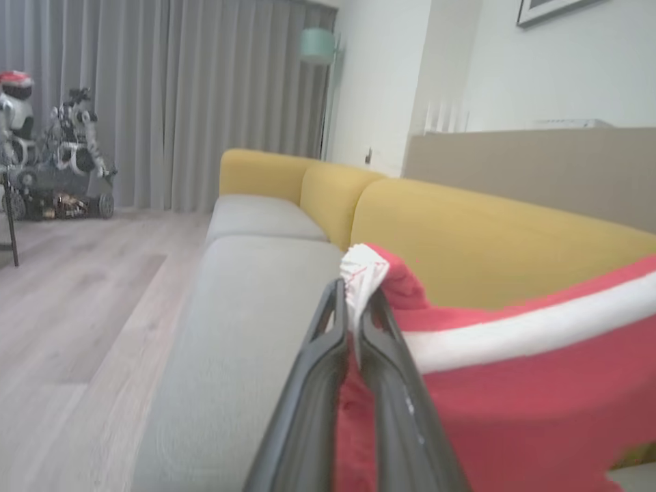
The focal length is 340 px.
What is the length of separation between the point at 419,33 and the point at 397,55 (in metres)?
0.245

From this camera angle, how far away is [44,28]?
2.787 m

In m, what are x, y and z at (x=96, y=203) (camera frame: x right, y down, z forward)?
(-1.823, -0.335, 2.722)

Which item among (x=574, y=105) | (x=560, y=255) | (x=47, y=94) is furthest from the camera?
(x=47, y=94)

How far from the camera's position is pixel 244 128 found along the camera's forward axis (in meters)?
3.364

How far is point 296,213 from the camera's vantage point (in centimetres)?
215.2

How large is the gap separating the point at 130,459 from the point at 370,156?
76.15 inches

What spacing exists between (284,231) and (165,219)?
6.120 feet

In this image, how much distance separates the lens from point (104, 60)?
2.946 m

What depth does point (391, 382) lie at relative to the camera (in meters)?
0.067

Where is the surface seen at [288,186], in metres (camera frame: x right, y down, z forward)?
(-0.303, -0.469, 2.671)

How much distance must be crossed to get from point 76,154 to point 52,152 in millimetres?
213

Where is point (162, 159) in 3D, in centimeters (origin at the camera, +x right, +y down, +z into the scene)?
(-154.1, -80.9, 324.4)

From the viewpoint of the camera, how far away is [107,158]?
2933 mm

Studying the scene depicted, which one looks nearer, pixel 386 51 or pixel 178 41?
pixel 386 51

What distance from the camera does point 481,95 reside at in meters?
1.585

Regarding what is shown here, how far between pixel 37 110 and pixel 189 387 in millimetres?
3449

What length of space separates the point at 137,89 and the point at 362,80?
2040 millimetres

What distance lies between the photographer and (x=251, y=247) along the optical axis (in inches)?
48.27

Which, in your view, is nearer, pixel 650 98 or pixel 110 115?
pixel 650 98

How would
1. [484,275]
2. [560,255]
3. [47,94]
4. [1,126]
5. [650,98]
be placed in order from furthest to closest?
[47,94] → [1,126] → [650,98] → [484,275] → [560,255]

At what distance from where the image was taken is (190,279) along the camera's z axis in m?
1.805
